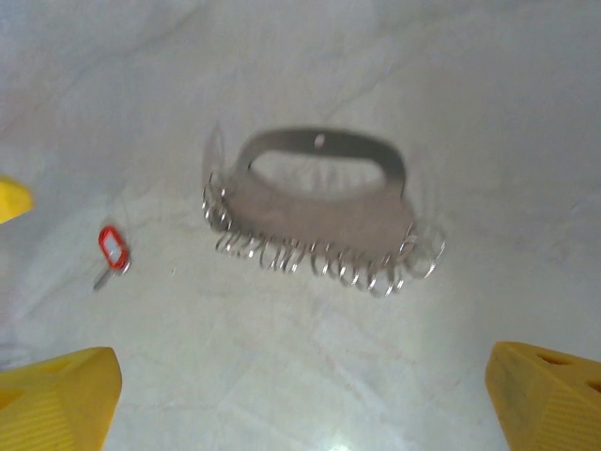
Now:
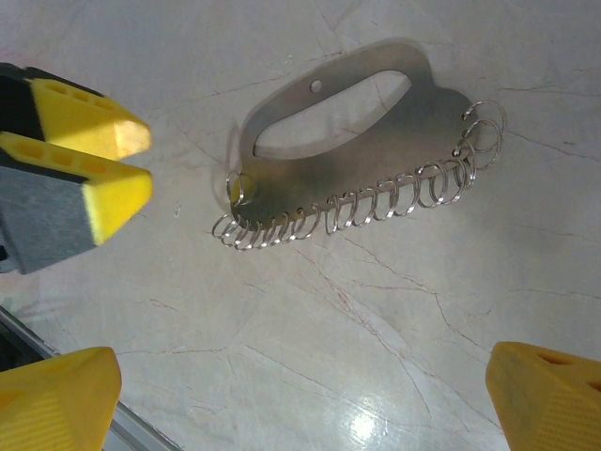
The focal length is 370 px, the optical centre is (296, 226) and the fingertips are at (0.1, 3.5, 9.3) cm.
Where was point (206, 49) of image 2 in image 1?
[207, 123]
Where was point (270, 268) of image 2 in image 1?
[263, 330]
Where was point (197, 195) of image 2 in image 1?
[194, 256]
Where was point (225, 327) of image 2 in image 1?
[216, 385]
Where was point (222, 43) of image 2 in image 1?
[222, 119]
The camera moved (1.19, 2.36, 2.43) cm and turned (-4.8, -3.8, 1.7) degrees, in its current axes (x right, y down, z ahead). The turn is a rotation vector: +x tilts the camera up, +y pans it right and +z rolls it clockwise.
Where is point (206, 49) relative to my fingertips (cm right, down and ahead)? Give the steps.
Match in image 1: (207, 123)
Lens distortion: small
With the camera's turn undone = (207, 123) rotated by (4.8, 3.8, -1.7) degrees = (227, 93)
Shift in y = 93 - 49 = 44 px
Pixels from centre = 93 - 226 = -133 px
Depth = (focal length × move down - pixels from centre × move ahead) / shift = (370 × 2.36 - (-133) × 2.43) / 44 = (873.2 - (-323.19)) / 44 = 1196.39 / 44 = 27.2 cm
Right of the camera ≈ -6.7 cm
Down from the camera ≈ -13.2 cm
Offset = (right, down, depth) - fingertips = (-6.7, -13.2, 27.2) - (0.1, 3.5, 9.3) = (-6.8, -16.7, 17.9) cm
Would closing now pinch that exact spot? no
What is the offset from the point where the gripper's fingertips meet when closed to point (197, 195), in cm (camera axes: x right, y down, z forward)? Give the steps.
Match in image 1: (194, 256)
Lens distortion: small
With the camera's turn undone = (194, 256) rotated by (4.8, 3.8, -1.7) degrees = (221, 227)
Shift in y = 227 - 195 = 32 px
Pixels from centre = 227 - 226 = 1 px
Depth = (focal length × move down - pixels from centre × move ahead) / shift = (370 × 2.36 - 1 × 2.43) / 32 = (873.2 - 2.43) / 32 = 870.77 / 32 = 27.2 cm
Right of the camera = (x - centre x) × depth / focal length = (197 - 296) × 27.2 / 370 = -7.3 cm
Down from the camera = (y - centre y) × depth / focal length = (195 - 226) × 27.2 / 370 = -2.3 cm
Offset = (right, down, depth) - fingertips = (-7.3, -2.3, 27.2) - (0.1, 3.5, 9.3) = (-7.4, -5.8, 17.9) cm
Would closing now pinch that exact spot? no
